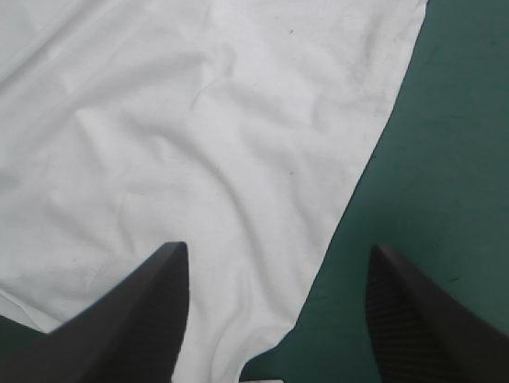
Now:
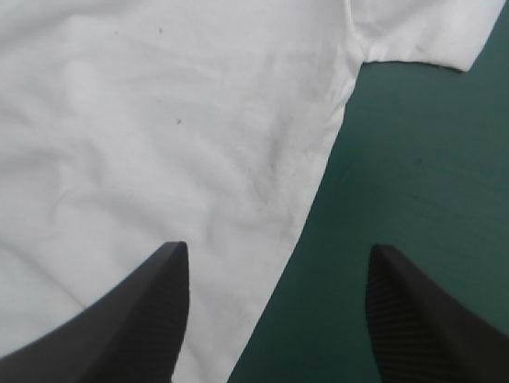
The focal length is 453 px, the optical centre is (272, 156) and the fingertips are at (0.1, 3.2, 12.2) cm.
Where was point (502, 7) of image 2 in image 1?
out of view
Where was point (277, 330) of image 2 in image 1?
[374, 190]
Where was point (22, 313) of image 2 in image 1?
[167, 184]
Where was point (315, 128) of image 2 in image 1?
[402, 19]
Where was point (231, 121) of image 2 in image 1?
[332, 27]
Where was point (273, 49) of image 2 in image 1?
out of view
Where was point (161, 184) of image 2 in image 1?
[277, 79]
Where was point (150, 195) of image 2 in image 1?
[269, 88]
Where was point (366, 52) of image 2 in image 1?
out of view
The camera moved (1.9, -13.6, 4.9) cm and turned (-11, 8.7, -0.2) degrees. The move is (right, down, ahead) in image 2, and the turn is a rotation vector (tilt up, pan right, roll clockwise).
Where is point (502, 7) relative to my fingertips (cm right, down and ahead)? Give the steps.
Match in image 1: out of view, so can't triangulate
Depth ≈ 24.6 cm
Right of the camera ≈ 12.3 cm
Down from the camera ≈ -8.0 cm
From the fingertips = (right, down, depth) - fingertips = (12.3, -8.0, 24.6) - (0.1, 3.2, 12.2) = (12.2, -11.2, 12.4) cm
Is that point where the fingertips would close? no
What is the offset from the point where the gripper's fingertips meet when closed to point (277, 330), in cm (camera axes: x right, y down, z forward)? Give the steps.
Match in image 1: (374, 190)
Lens distortion: small
With the camera's turn undone = (374, 190) rotated by (11, -8.7, 0.2) degrees = (304, 103)
Parallax in y = 103 - 330 = -227 px
Pixels from centre = 103 - 156 = -53 px
Depth = (focal length * move down - pixels from centre * move ahead) / parallax = (453 * (-13.6) - (-53) * 4.9) / (-227) = (-6160.8 - (-259.7)) / (-227) = -5901.1 / (-227) = 26.0 cm
Right of the camera = (x - centre x) * depth / focal length = (277 - 272) * 26.0 / 453 = 0.3 cm
Down from the camera = (y - centre y) * depth / focal length = (330 - 156) * 26.0 / 453 = 10.0 cm
From the fingertips = (right, down, depth) - fingertips = (0.3, 10.0, 26.0) - (0.1, 3.2, 12.2) = (0.2, 6.8, 13.8) cm
Is that point where the fingertips would close? no
